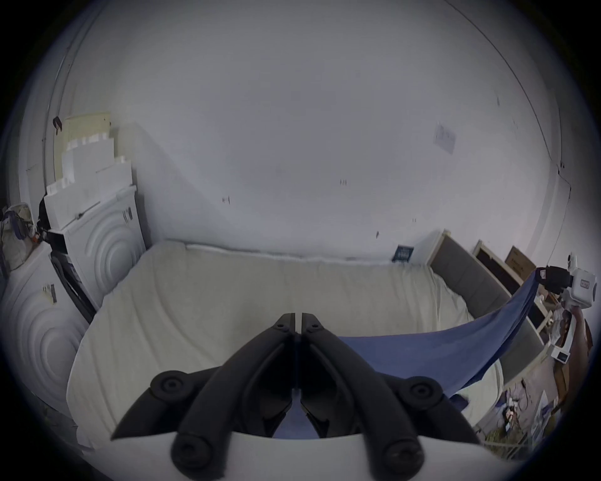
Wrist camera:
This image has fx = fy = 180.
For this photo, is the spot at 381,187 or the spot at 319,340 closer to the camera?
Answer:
The spot at 319,340
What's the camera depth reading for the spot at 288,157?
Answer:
85.9 centimetres
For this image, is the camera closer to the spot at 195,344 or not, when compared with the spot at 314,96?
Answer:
Yep
